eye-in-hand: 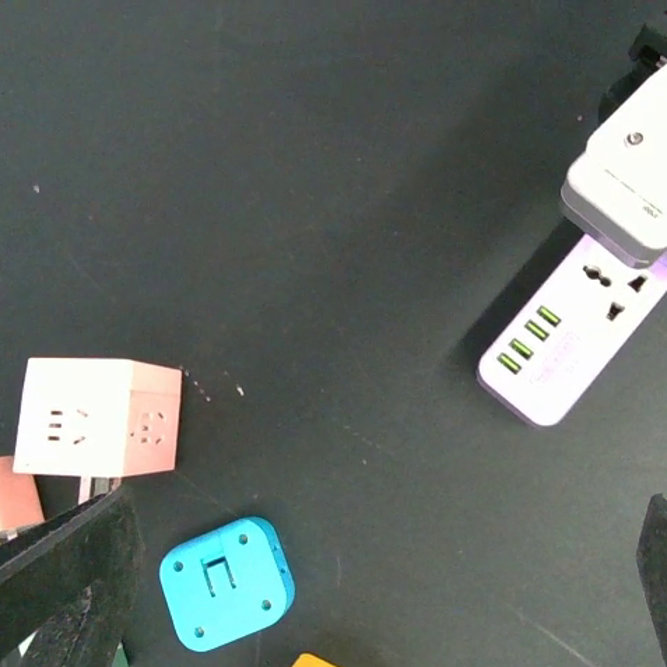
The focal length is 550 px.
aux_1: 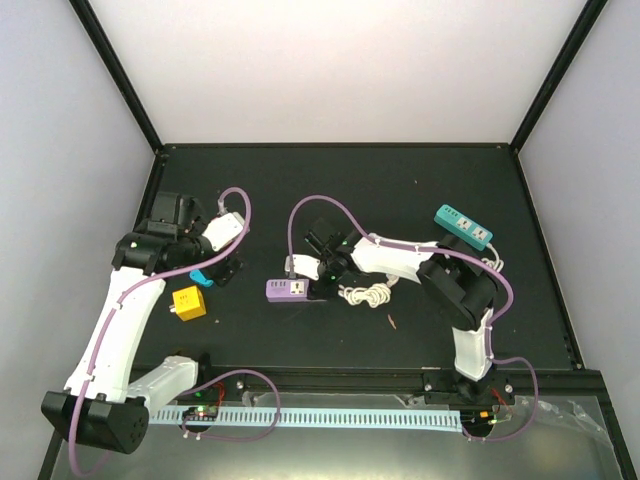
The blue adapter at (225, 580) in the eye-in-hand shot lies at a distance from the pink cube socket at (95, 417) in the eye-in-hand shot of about 11.0 centimetres.
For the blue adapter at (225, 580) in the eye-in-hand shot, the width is 6.7 centimetres.
